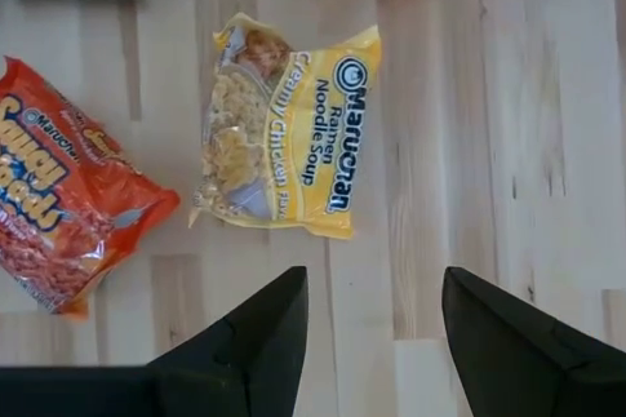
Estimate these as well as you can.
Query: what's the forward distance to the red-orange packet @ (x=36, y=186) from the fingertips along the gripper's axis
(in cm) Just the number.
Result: 15.2
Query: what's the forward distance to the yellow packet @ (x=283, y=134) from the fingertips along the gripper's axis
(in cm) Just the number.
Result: 17.3
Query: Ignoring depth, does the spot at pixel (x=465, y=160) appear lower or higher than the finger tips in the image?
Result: higher
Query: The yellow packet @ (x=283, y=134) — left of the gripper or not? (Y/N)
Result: Y
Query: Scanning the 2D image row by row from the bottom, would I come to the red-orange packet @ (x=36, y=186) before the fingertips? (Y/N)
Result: N
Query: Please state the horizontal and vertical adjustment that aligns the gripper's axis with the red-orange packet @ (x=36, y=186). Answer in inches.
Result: left by 7.9, down by 0.8
